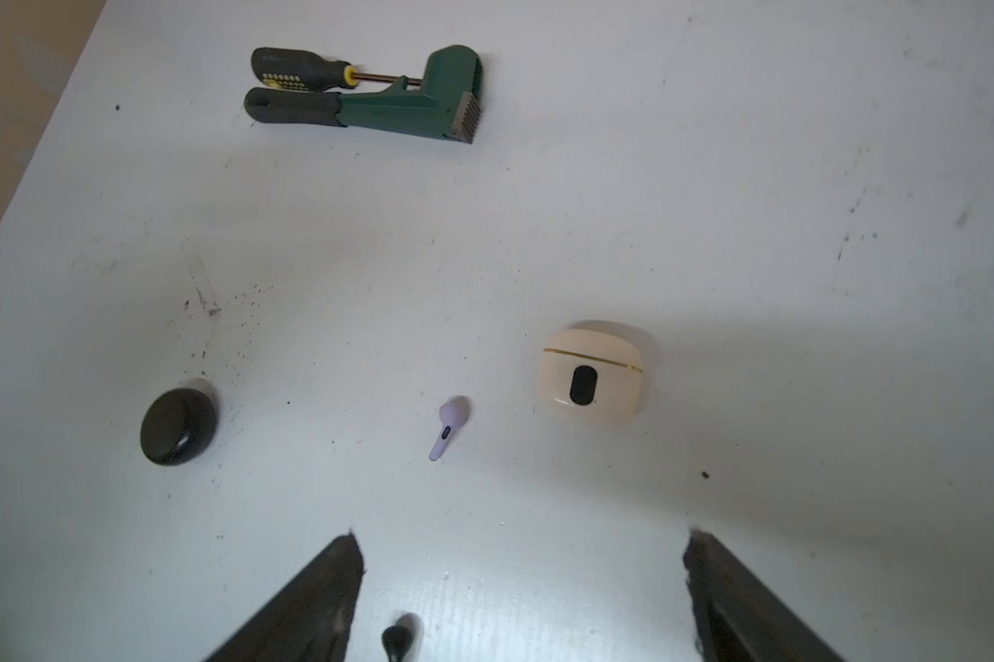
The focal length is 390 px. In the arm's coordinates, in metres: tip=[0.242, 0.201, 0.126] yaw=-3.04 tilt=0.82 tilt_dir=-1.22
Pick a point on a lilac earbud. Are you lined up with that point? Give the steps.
Lilac earbud: pixel (453, 412)
Going straight down, the gripper lands at: (576, 516)
Error right in the image ~ -0.067 m
Error up in the image ~ 0.050 m
Image right, in the arm's axes = (cos(yaw), sin(yaw)) = (cos(-3.04), sin(-3.04)) = (-0.995, -0.101)
Image up, in the arm's axes = (-sin(yaw), cos(yaw)) = (0.101, -0.995)
Move = error right * image right + error up * image up = -0.067 * (-0.995, -0.101) + 0.050 * (0.101, -0.995) = (0.072, -0.043) m
New position = tip + move = (0.242, 0.201) + (0.072, -0.043) = (0.314, 0.158) m
Distance to move = sqrt(0.072**2 + (-0.043)**2) = 0.084 m
Lined up (within 0.02 m)? 0.084 >= 0.02, so no
